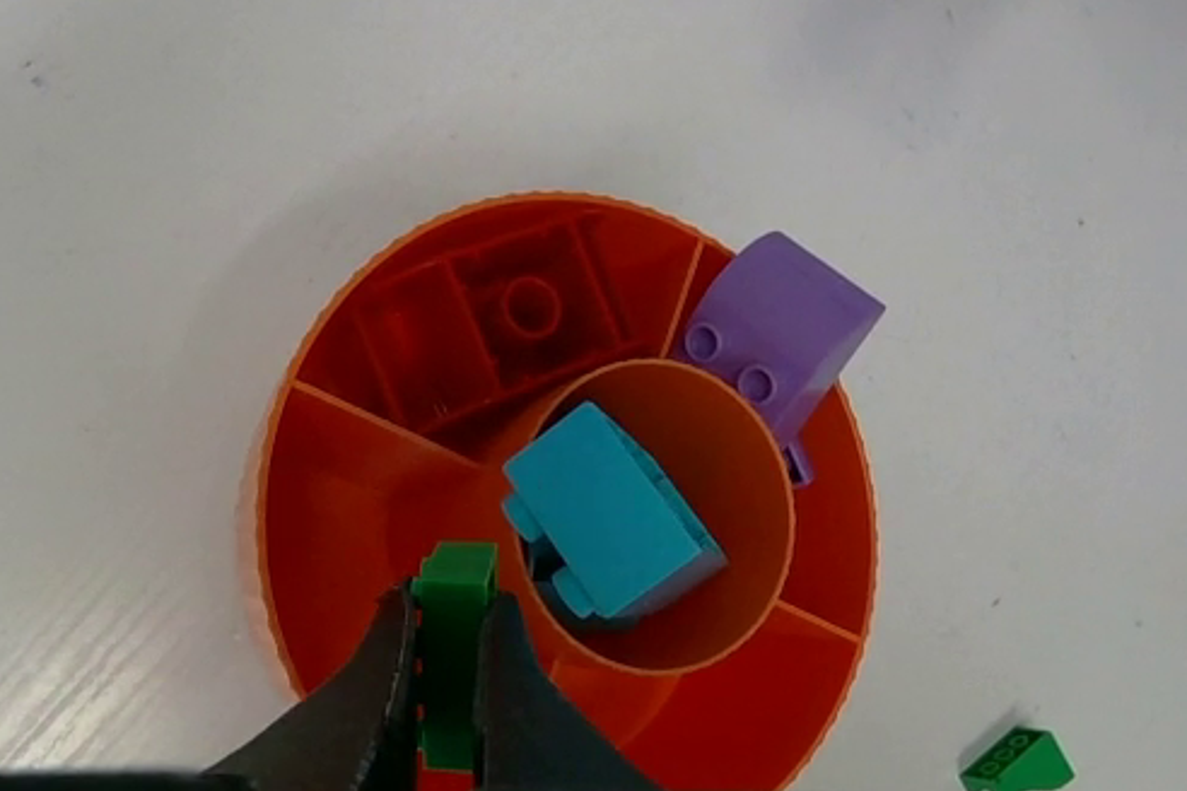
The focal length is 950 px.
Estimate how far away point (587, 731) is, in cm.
9.1
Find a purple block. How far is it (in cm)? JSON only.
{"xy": [780, 319], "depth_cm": 20.6}
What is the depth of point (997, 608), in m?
0.347
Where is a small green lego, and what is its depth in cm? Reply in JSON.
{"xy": [1026, 760], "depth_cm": 32.6}
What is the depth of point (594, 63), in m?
0.324
